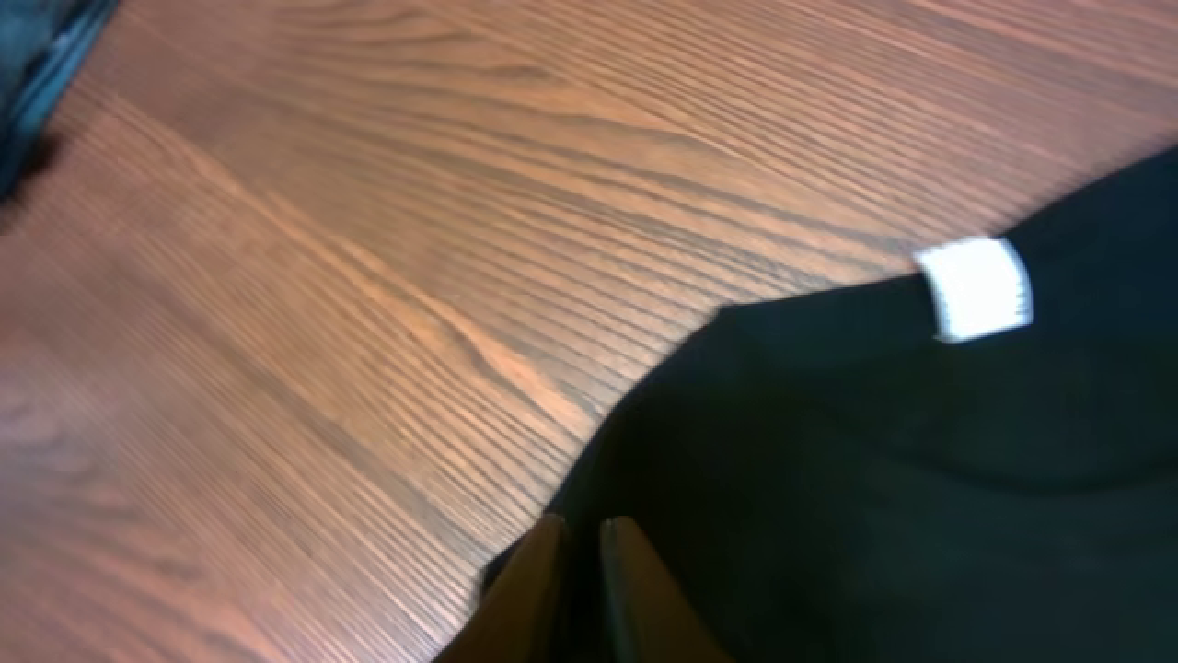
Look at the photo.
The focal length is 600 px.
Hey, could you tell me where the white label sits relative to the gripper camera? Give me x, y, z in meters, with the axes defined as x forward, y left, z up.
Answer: 0.215, -0.142, 0.020
